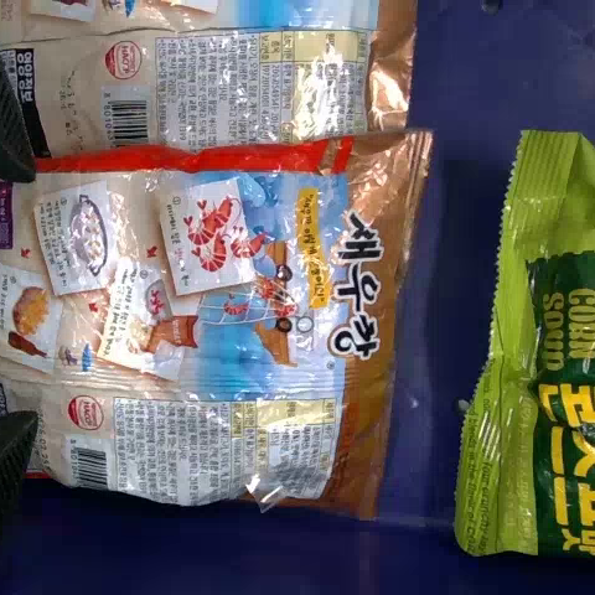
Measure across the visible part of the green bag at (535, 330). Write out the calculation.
Physical size ≈ 15.8 cm
Endpoints: (535, 130), (535, 554)
Apparent size = 554 − 130 = 424 px
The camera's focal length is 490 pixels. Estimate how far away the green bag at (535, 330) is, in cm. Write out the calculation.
Depth = focal length × physical size / apparent size = 490 × 15.8 / 424 = 18.3 cm
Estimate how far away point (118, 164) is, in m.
0.18
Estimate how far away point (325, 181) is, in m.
0.18
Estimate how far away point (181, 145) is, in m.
0.19
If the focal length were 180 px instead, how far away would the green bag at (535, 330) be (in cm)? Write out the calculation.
Depth = focal length × physical size / apparent size = 180 × 15.8 / 424 = 6.7 cm
